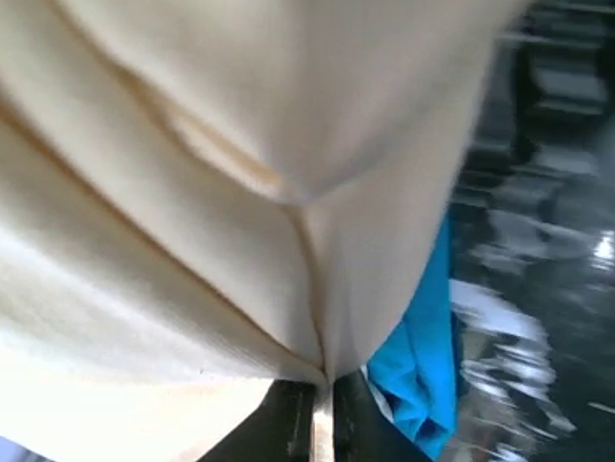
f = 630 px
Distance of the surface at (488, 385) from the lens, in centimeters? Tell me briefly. Close to 15.8 cm.
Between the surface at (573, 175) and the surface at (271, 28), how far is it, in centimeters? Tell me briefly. Somewhere around 4.5 cm.
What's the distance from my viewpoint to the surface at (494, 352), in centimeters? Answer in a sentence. The surface at (494, 352) sits about 14.2 cm away.
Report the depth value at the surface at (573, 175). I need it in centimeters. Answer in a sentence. It's about 8.6 cm away.
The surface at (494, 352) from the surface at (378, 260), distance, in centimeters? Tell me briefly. Approximately 4.9 cm.
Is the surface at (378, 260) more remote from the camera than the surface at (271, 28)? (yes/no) yes
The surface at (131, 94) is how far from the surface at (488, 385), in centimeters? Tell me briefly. About 11.2 cm.
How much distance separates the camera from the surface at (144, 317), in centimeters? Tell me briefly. Roughly 12.1 cm.
